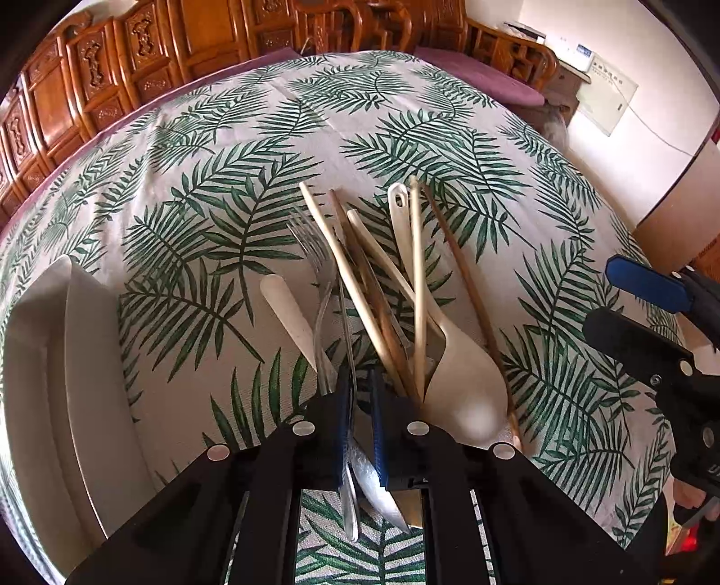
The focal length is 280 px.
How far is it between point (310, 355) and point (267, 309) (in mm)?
38

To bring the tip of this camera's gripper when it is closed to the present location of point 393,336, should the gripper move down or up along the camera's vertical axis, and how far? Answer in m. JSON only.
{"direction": "up", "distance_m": 0.021}

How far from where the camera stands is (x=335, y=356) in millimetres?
140

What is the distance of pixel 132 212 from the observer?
0.588 feet

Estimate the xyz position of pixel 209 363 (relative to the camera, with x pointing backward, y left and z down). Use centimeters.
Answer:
(-13.4, 8.2, 3.1)

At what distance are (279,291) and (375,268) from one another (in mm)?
57

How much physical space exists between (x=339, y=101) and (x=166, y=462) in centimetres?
37.1

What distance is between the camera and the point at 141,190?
0.191 metres

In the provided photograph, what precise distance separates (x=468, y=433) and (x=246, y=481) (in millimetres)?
88

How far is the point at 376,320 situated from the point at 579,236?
21.9 cm

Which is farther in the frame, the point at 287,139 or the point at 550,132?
the point at 550,132

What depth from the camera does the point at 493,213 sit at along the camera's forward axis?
19.1cm

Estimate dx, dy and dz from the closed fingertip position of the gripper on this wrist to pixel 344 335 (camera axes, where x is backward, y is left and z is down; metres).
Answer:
(-0.014, 0.008, -0.019)

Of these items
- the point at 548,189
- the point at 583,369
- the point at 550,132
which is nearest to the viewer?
the point at 583,369

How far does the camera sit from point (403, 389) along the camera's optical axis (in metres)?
0.116

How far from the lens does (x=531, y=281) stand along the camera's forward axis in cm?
16.7

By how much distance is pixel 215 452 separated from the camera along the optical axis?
6.5cm

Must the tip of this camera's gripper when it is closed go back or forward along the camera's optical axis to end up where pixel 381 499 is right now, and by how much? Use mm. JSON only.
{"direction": "back", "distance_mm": 33}

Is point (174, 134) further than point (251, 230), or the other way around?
point (174, 134)

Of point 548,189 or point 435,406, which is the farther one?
point 548,189

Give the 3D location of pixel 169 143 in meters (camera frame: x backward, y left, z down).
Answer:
(-0.226, 0.224, -0.191)

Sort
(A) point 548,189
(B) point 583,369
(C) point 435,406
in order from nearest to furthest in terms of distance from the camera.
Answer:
1. (C) point 435,406
2. (B) point 583,369
3. (A) point 548,189

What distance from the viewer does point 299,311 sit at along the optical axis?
14.3 cm

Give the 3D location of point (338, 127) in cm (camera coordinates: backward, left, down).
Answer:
(-23.0, 2.1, -17.6)

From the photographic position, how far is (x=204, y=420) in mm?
121

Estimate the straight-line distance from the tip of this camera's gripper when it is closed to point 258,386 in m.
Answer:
0.052

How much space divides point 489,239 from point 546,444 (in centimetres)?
14.4
